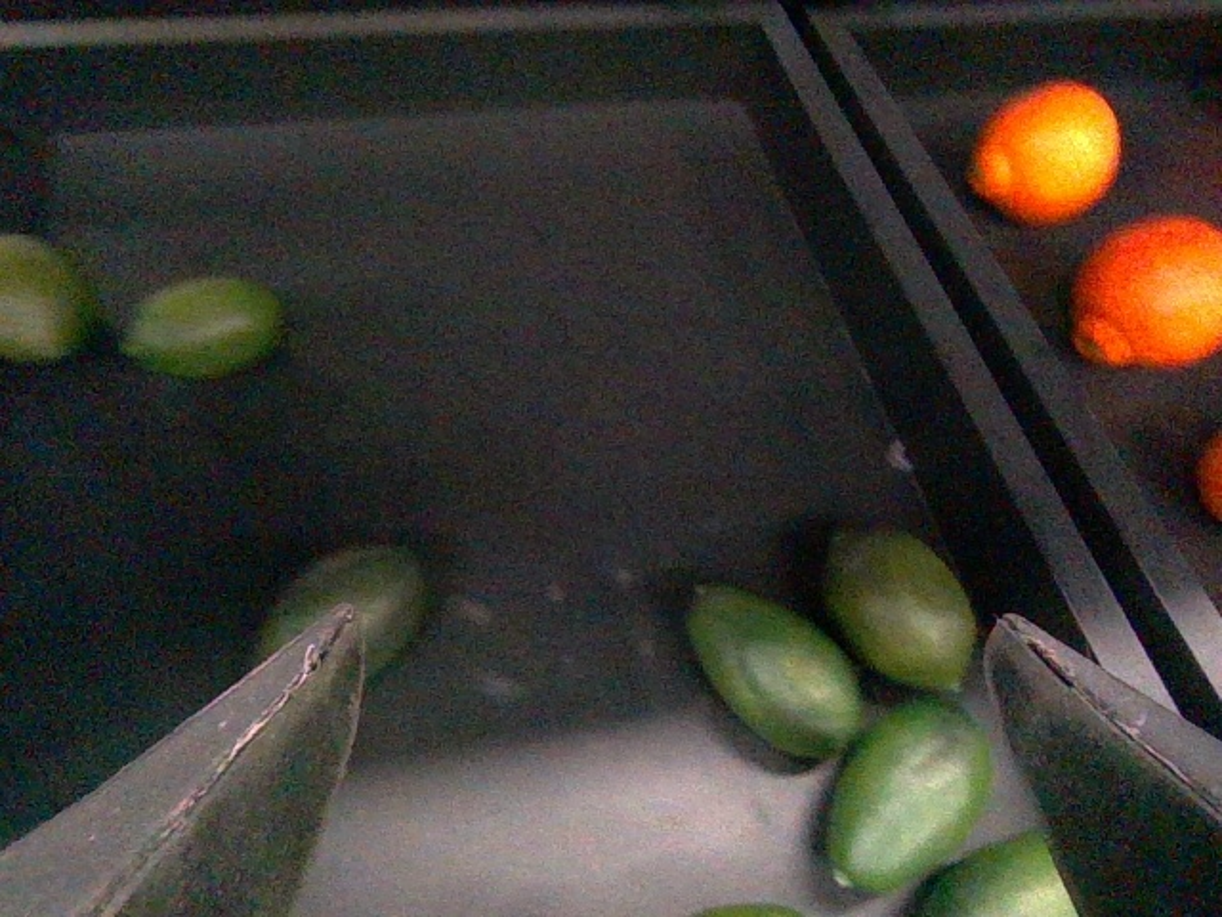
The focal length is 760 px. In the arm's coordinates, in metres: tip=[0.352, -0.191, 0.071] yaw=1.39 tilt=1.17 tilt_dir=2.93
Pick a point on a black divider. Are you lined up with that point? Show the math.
Black divider: at (953, 383)
Going straight down, the gripper lands at: (574, 906)
Gap right in the picture ≈ 0.192 m
Gap up in the picture ≈ 0.244 m
Picture right, in the arm's axes = (cos(yaw), sin(yaw)) = (cos(1.39), sin(1.39)) = (0.180, 0.984)
Picture up, in the arm's axes = (-sin(yaw), cos(yaw)) = (-0.984, 0.180)
Move = gap right × picture right + gap up × picture up = 0.192 × (0.180, 0.984) + 0.244 × (-0.984, 0.180) = (-0.206, 0.233) m
Target = tip + move = (0.352, -0.191) + (-0.206, 0.233) = (0.146, 0.042) m
Length of the move = √((-0.206)² + 0.233²) = 0.311 m
Lined up (within 0.02 m)? 0.311 ≥ 0.02, so no
